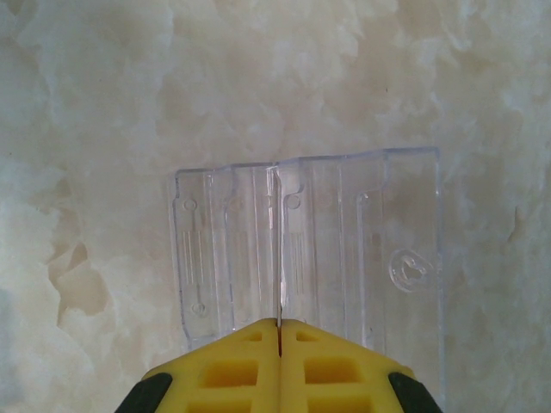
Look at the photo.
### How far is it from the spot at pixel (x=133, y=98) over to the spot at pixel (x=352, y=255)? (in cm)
17

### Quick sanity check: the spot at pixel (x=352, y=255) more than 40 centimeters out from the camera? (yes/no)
No

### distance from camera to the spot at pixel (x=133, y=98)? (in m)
0.19

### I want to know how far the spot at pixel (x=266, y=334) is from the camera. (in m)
0.08

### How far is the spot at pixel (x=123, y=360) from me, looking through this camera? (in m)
0.19

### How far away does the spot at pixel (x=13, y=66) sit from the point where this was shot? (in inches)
7

